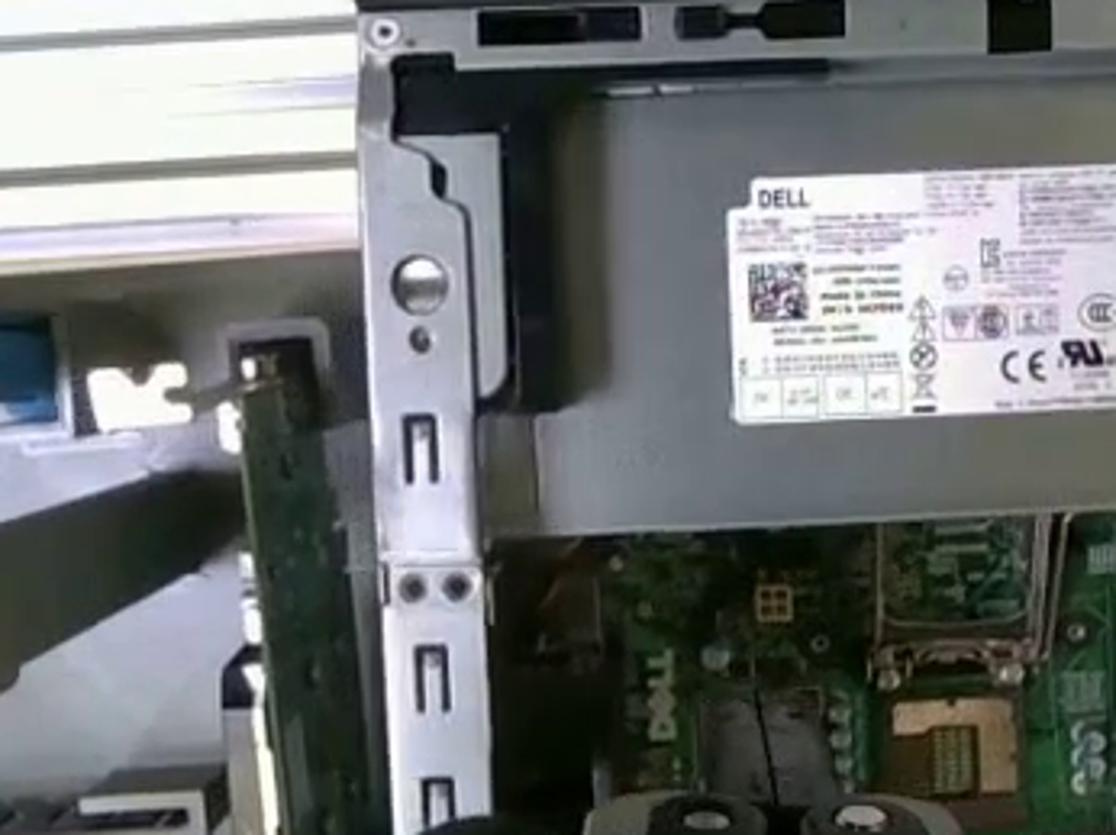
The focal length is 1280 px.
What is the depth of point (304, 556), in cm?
32.6
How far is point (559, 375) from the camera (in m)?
0.219
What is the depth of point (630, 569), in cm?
36.9
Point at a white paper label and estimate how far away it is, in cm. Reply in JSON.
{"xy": [946, 288], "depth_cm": 22.3}
